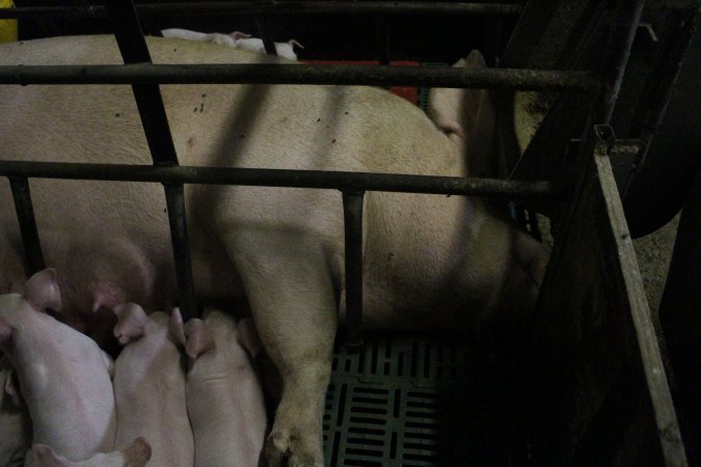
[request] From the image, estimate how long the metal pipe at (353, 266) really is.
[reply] 25 centimeters.
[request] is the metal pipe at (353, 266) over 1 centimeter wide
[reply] Yes.
